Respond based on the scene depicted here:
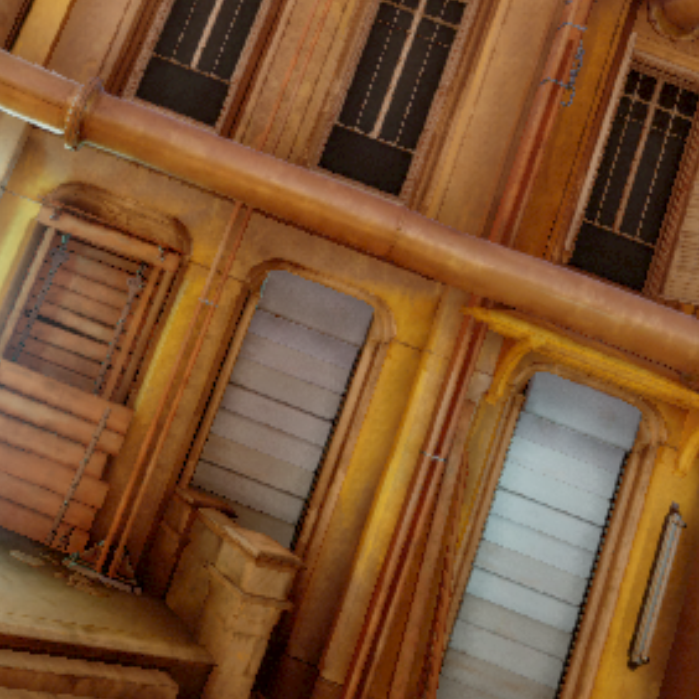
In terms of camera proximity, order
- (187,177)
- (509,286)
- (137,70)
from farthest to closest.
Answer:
1. (137,70)
2. (509,286)
3. (187,177)

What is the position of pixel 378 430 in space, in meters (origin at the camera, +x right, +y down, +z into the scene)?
(0.23, 0.75, 8.49)

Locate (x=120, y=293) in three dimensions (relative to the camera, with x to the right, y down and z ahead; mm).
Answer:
(-2425, -599, 8124)

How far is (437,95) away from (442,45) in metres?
0.63

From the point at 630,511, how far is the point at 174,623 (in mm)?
4768

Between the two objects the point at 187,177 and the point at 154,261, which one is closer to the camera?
the point at 187,177

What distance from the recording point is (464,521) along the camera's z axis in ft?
28.5

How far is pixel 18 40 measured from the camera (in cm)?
754

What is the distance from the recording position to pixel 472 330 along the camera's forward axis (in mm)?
8213

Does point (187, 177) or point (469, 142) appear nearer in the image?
point (187, 177)

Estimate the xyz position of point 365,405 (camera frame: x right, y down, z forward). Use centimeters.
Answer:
(11, 51, 857)

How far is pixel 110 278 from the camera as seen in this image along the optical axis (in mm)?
8094

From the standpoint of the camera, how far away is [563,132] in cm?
896

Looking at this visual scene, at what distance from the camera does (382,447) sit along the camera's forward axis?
8.51 meters

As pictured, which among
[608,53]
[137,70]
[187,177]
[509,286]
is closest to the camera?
[187,177]

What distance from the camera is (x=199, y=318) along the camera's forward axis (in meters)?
8.12

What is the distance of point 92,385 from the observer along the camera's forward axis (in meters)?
8.10

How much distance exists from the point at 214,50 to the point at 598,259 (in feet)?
16.4

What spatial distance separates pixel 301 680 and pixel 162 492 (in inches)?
86.7

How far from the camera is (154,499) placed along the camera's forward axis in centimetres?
809

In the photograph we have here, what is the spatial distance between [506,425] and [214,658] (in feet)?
12.3

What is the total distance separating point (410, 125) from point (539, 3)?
1952 mm

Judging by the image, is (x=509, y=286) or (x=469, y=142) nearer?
(x=509, y=286)
